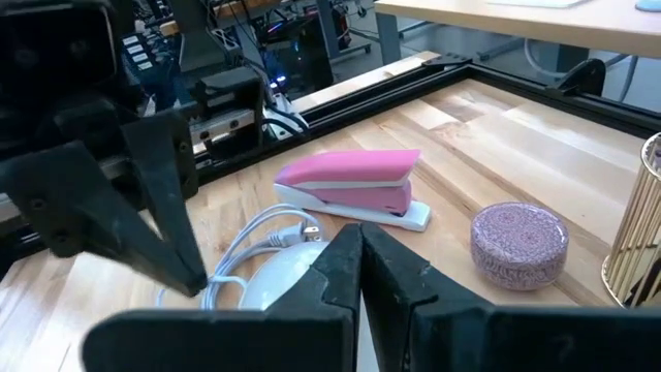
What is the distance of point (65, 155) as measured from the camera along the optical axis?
0.442ft

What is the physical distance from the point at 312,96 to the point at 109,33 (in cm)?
46.5

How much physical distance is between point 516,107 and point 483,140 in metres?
0.081

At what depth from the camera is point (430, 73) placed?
0.534m

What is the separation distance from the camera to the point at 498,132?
38.8 cm

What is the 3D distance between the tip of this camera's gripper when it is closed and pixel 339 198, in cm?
20.9

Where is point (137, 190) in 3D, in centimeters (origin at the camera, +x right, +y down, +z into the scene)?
(-9.2, 0.2, 16.0)

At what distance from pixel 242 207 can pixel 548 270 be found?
1.006 feet

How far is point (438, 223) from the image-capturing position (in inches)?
11.84

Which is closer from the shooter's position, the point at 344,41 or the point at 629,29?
the point at 629,29

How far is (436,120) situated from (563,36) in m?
0.197

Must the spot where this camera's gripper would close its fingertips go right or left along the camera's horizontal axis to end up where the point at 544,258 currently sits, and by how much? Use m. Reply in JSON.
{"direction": "right", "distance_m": 0.126}

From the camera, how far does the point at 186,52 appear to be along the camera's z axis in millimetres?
384

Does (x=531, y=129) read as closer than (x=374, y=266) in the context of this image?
No

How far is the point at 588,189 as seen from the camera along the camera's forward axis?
29.0 cm

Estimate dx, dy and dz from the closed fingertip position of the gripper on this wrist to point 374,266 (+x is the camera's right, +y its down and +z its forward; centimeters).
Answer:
(0.1, 0.2, -2.3)

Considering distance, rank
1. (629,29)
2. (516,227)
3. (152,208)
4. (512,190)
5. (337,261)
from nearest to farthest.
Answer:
(337,261) < (152,208) < (516,227) < (512,190) < (629,29)

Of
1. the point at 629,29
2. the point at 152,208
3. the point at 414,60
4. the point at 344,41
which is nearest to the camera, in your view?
the point at 152,208

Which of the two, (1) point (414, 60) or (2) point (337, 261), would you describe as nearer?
(2) point (337, 261)

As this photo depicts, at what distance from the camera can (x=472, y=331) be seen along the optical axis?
1.62 inches

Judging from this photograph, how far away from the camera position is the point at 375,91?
20.71 inches

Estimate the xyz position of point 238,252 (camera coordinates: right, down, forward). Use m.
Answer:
(-0.091, 0.066, 0.333)

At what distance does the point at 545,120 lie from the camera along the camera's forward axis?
1.259 ft

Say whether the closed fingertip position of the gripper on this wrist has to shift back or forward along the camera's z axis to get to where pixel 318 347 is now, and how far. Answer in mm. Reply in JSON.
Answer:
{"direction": "back", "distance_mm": 74}

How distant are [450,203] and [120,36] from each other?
27.9 centimetres

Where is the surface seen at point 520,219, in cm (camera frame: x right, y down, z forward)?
(13.4, 2.4, 23.6)

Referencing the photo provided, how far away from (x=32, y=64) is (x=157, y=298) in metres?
0.237
